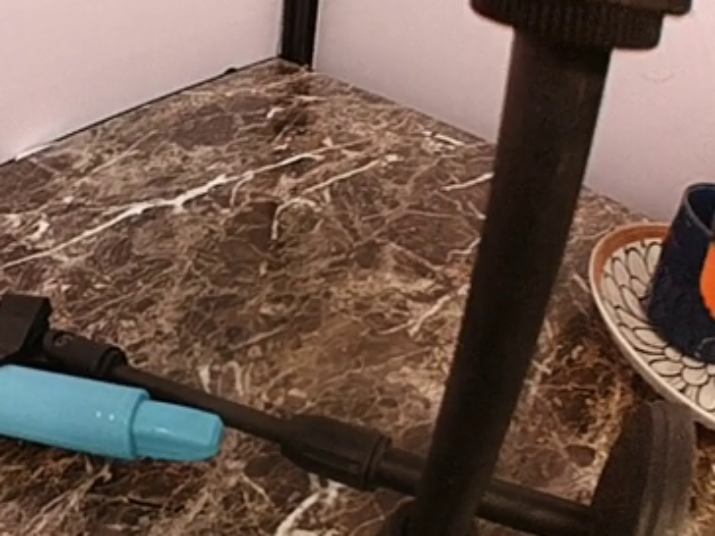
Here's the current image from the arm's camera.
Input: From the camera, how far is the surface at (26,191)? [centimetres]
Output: Close to 45.7 centimetres.
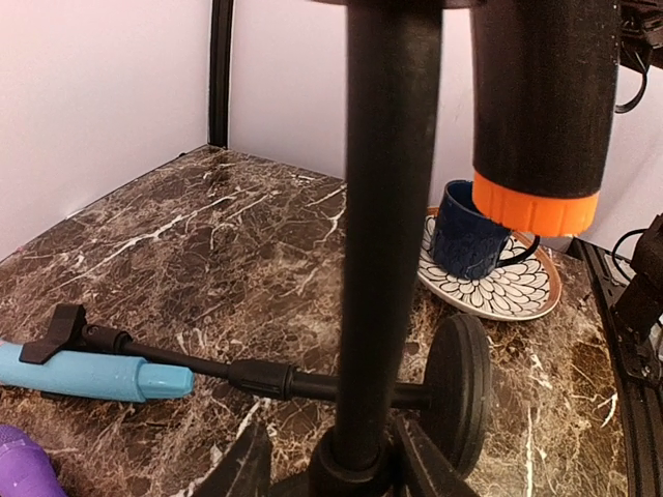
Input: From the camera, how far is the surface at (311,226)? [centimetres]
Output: Close to 44.8 centimetres.
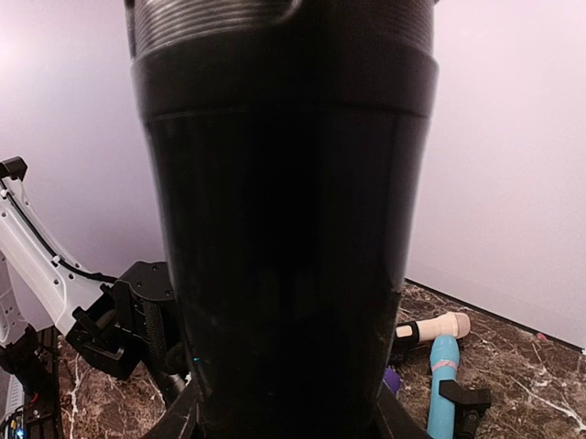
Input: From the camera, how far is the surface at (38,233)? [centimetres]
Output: Close to 25.8 centimetres.
